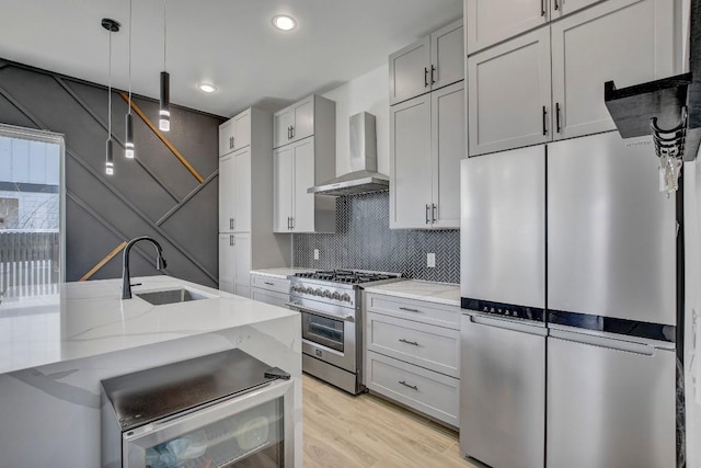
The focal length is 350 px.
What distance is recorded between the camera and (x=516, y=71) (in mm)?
1939

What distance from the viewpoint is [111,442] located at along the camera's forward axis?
106 cm

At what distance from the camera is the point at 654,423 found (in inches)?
57.4

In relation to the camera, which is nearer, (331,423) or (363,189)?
(331,423)

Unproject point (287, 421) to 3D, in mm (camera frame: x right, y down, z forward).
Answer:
(-233, 694, 1315)

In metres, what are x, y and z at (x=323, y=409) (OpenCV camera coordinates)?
(-0.21, 1.35, 2.72)

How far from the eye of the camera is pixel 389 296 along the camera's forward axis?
2.73 metres

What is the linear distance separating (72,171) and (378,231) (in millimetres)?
3176

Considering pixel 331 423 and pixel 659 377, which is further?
pixel 331 423

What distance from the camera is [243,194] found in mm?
4281

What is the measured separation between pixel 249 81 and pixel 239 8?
121cm

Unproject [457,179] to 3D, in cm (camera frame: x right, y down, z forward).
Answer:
(78, -40, 258)

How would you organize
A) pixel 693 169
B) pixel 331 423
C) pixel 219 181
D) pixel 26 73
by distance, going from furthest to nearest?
1. pixel 219 181
2. pixel 26 73
3. pixel 331 423
4. pixel 693 169

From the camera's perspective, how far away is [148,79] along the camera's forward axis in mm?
3645

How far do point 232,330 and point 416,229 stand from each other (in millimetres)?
2125

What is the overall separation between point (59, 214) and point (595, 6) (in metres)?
4.57

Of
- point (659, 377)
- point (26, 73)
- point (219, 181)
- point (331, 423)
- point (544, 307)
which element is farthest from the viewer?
point (219, 181)

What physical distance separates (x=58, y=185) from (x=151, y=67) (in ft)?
5.01

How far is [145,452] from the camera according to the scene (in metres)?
0.98

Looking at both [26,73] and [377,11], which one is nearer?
[377,11]

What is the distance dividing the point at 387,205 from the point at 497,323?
69.1 inches

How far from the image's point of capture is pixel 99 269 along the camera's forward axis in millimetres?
3785

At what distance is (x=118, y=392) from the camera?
1122 mm
